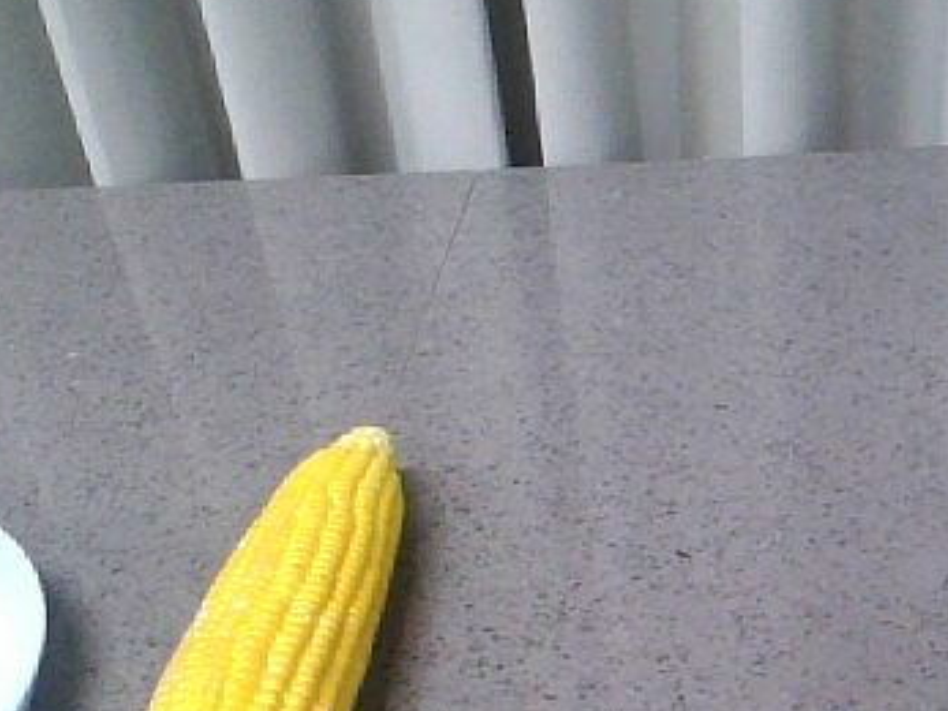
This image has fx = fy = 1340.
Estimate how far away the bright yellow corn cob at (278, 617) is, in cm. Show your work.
Physical span ≈ 4.9 cm
Edge pixels: (214, 585), (368, 662)
Span in pixels = sqrt((368 - 214)^2 + (662 - 585)^2) = 172 px
Distance from the camera = focal length * physical span / span in pixels = 1340 * 4.9 / 172 = 38.2 cm
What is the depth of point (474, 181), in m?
0.747
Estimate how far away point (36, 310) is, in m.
0.648
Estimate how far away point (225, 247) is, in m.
0.695
